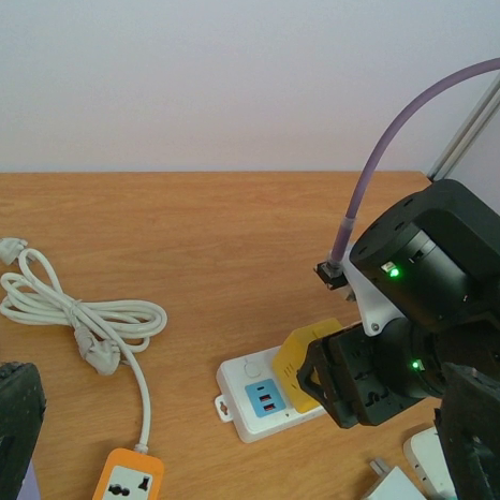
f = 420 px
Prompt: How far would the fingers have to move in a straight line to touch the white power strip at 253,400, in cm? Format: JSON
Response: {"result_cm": 34.2}

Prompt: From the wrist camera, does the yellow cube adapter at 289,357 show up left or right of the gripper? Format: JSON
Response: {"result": "right"}

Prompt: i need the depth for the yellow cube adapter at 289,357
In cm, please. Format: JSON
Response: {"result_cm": 39.7}

